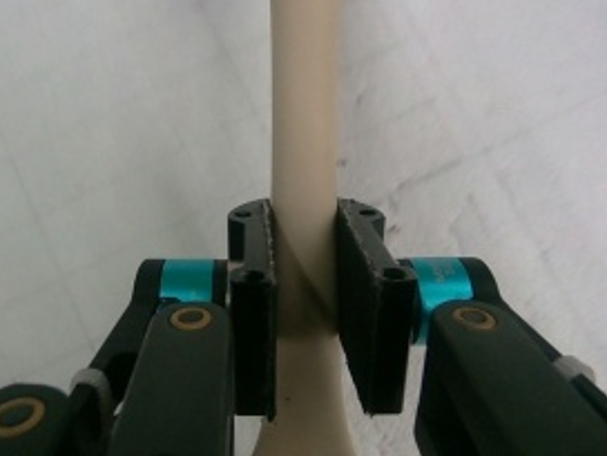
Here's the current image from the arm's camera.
**Identify whichever of the spoon at column 304, row 99 and the spot at column 255, row 7 lies farther from the camera.
1. the spoon at column 304, row 99
2. the spot at column 255, row 7**
2

**Identify whichever of the spot at column 255, row 347 and the spot at column 121, row 191 lies farther from the camera.
1. the spot at column 121, row 191
2. the spot at column 255, row 347**
1

**Identify whichever of the spot at column 16, row 130 and the spot at column 322, row 179 lies farther from the camera.
1. the spot at column 16, row 130
2. the spot at column 322, row 179**
1

**Estimate how far from the lens the spot at column 574, row 68 is.
1. 22.3 cm
2. 15.3 cm**
2

**Can you tell how far the spot at column 431, row 81 is from the camera?
1. 7.1 cm
2. 14.8 cm**
2

